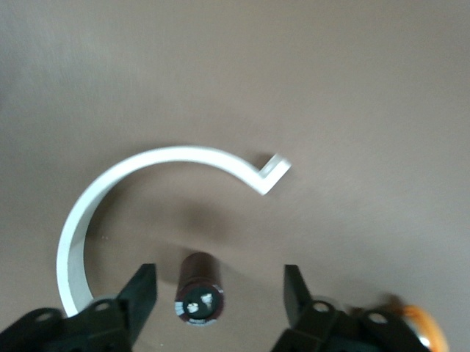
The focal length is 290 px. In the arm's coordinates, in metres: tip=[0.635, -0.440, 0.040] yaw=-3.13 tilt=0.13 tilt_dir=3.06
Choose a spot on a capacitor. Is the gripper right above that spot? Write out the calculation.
Capacitor: at (200, 288)
Where the gripper would land: (219, 284)
Gap right in the picture ≈ -0.011 m
Gap up in the picture ≈ -0.001 m
Picture right, in the arm's axes = (cos(yaw), sin(yaw)) = (cos(-3.13), sin(-3.13)) = (-1.000, -0.012)
Picture up, in the arm's axes = (-sin(yaw), cos(yaw)) = (0.012, -1.000)
Move = gap right × picture right + gap up × picture up = -0.011 × (-1.000, -0.012) + (-0.001) × (0.012, -1.000) = (0.011, 0.001) m
Goal = tip + move = (0.635, -0.440) + (0.011, 0.001) = (0.646, -0.439) m
Distance to move = √(0.011² + 0.001²) = 0.011 m
Lined up (within 0.02 m)? 0.011 < 0.02, so yes
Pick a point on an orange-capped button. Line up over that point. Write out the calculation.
Orange-capped button: at (422, 328)
Where the gripper would land: (219, 284)
Gap right in the picture ≈ 0.147 m
Gap up in the picture ≈ -0.054 m
Picture right, in the arm's axes = (cos(yaw), sin(yaw)) = (cos(-3.13), sin(-3.13)) = (-1.000, -0.012)
Picture up, in the arm's axes = (-sin(yaw), cos(yaw)) = (0.012, -1.000)
Move = gap right × picture right + gap up × picture up = 0.147 × (-1.000, -0.012) + (-0.054) × (0.012, -1.000) = (-0.148, 0.052) m
Goal = tip + move = (0.635, -0.440) + (-0.148, 0.052) = (0.487, -0.388) m
Distance to move = √((-0.148)² + 0.052²) = 0.157 m
Lined up before the move (within 0.02 m)? 0.157 ≥ 0.02, so no
